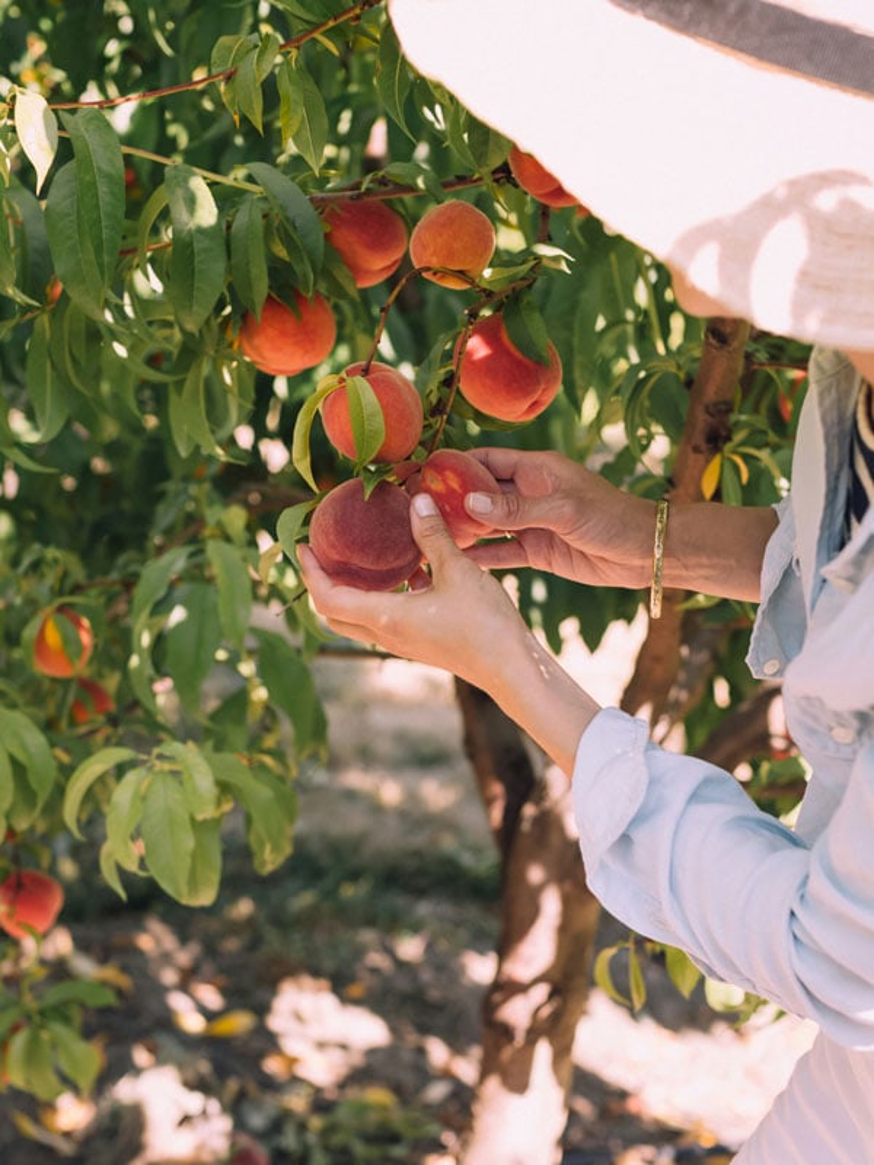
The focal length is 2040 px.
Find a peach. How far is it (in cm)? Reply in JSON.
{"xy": [364, 536], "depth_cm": 123.6}
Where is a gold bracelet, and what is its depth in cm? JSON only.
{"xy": [659, 558], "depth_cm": 135.3}
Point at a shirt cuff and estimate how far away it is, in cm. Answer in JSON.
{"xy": [608, 781], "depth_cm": 111.6}
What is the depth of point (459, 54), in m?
1.054
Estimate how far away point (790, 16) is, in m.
1.031
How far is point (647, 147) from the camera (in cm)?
102.1
